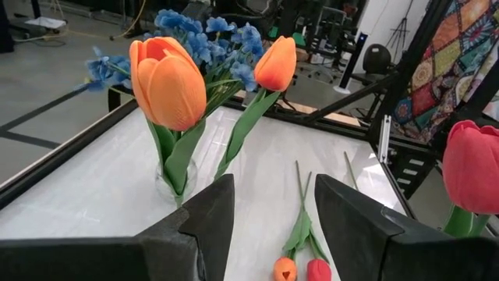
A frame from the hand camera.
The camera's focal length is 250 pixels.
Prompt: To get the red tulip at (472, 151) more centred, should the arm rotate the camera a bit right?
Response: yes

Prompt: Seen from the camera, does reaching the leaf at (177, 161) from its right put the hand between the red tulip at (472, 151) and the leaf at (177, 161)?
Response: yes

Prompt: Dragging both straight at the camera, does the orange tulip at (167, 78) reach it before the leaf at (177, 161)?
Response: yes

